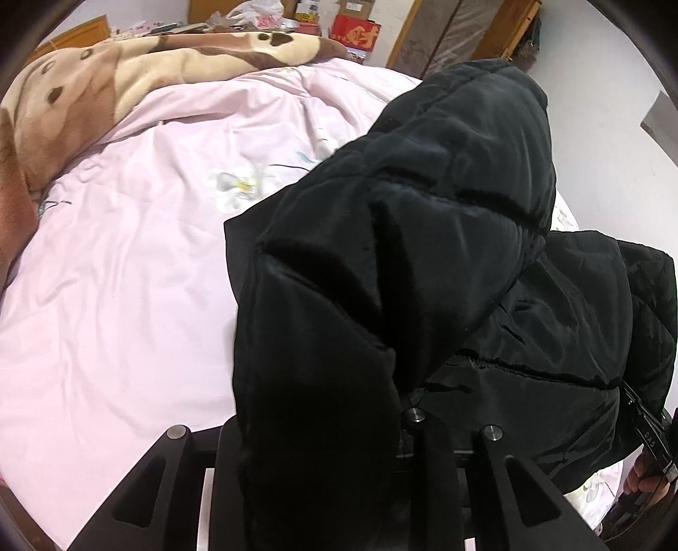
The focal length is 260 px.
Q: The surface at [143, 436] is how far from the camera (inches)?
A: 7.2 inches.
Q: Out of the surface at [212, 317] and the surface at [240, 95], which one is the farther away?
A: The surface at [240, 95].
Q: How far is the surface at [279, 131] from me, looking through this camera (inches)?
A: 16.0 inches.
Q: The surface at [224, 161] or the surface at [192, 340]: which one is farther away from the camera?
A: The surface at [224, 161].
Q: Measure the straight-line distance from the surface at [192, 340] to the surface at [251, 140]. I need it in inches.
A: 14.0 inches.
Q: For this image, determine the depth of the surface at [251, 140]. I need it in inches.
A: 15.3 inches.
